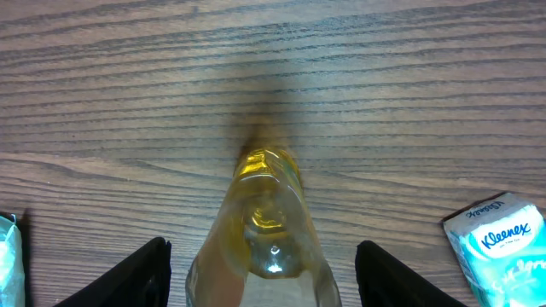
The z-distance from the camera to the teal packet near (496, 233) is 6.9in.
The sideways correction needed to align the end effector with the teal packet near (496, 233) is 5.7in right.
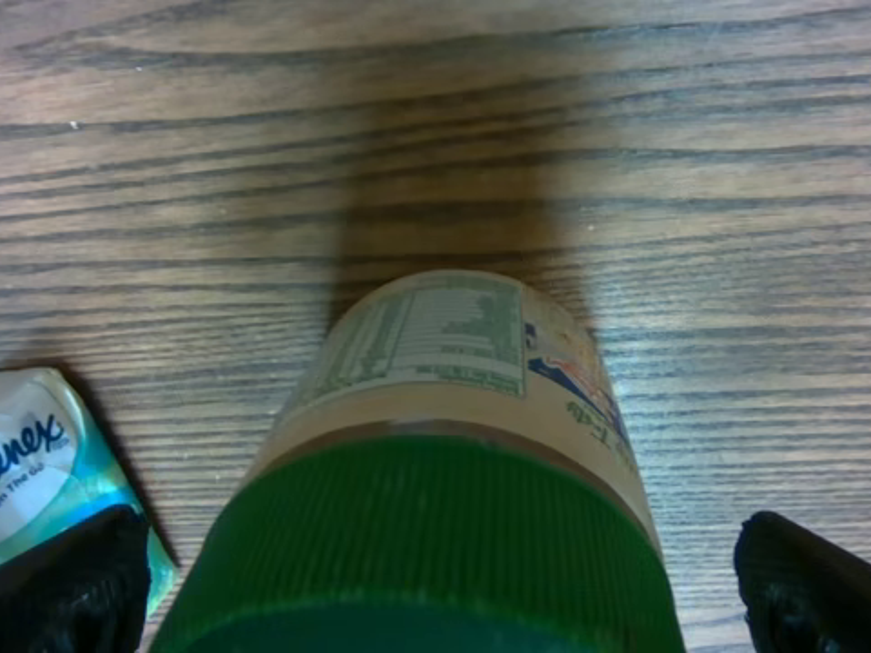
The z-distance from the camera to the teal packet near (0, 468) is 4.8in.
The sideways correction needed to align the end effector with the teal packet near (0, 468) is 3.8in left.
